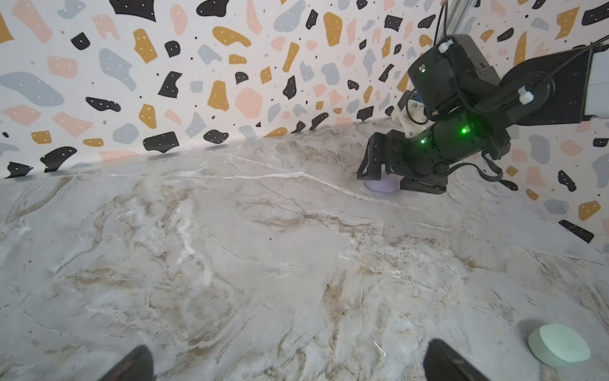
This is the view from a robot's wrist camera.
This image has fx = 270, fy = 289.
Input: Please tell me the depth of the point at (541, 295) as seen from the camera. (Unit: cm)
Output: roughly 41.3 cm
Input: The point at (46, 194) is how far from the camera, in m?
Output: roughly 0.355 m
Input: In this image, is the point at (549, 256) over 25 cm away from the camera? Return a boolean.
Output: true
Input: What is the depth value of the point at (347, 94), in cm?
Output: roughly 66.9 cm
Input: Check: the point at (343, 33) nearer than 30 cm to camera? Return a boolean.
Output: false
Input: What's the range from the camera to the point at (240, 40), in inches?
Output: roughly 18.3 in
